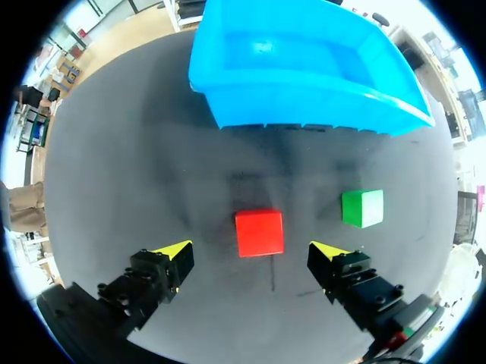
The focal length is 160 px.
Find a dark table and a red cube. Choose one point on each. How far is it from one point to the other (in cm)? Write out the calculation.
Dark table: pixel (115, 174), depth ≈ 11.9 cm
Red cube: pixel (258, 233), depth ≈ 9.9 cm
Difference across the image ≈ 14.8 cm
Depth difference = 11.9 - 9.9 = 2.0 cm
Straight-line distance = √(difference across the image² + depth difference²) = √(14.8² + 2.0²) = 14.9 cm
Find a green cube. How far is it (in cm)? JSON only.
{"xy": [362, 208], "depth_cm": 10.2}
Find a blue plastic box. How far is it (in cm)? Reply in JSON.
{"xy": [304, 106], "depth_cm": 9.2}
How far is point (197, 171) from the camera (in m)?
0.124
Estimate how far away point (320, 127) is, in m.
0.131
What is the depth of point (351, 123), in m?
0.118
